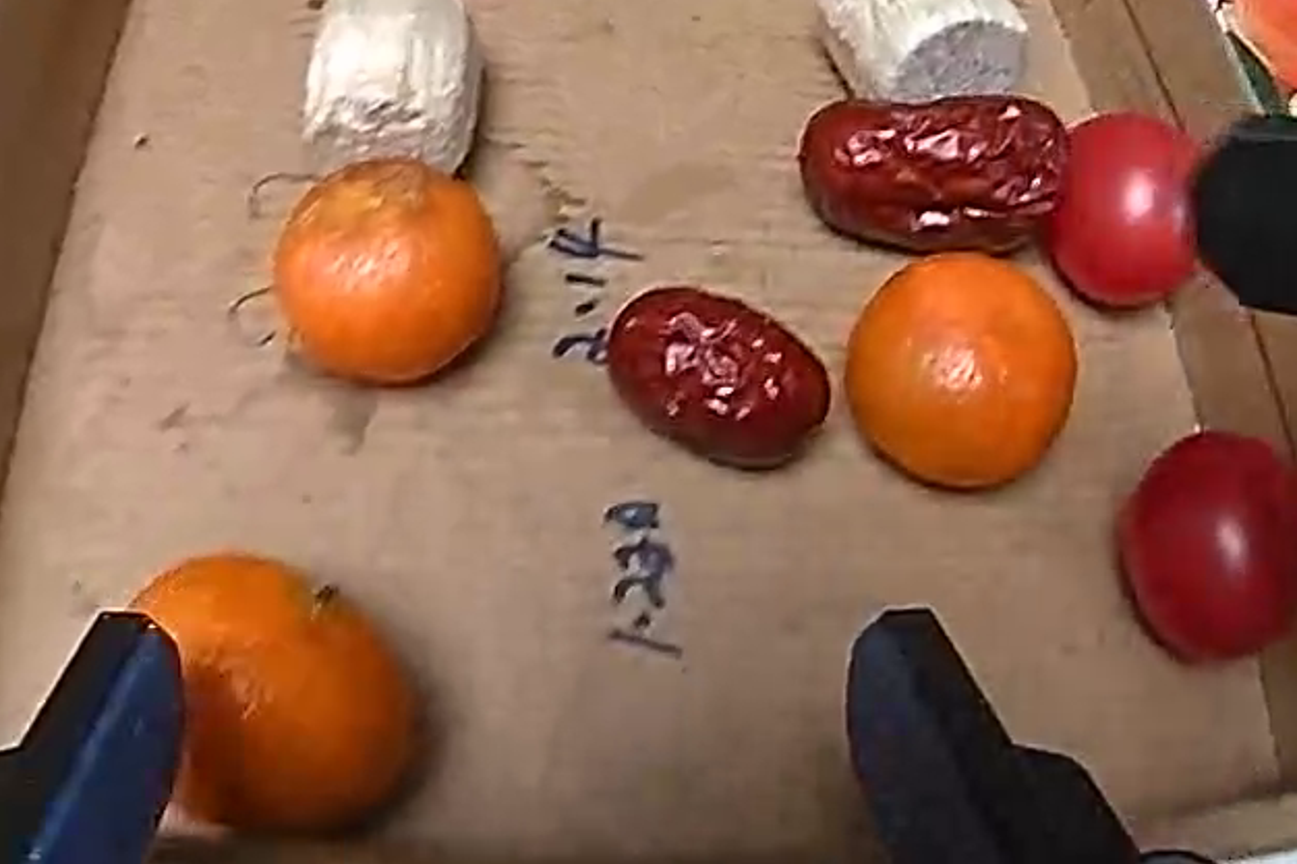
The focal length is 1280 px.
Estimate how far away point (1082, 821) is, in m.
0.08
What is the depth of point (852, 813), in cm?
15.6
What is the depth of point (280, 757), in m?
0.13
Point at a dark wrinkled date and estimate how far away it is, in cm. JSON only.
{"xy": [707, 371], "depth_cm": 17.5}
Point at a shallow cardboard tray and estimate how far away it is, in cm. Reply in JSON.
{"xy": [85, 409], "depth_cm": 19.0}
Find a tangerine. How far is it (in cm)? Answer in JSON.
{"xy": [962, 371], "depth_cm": 16.8}
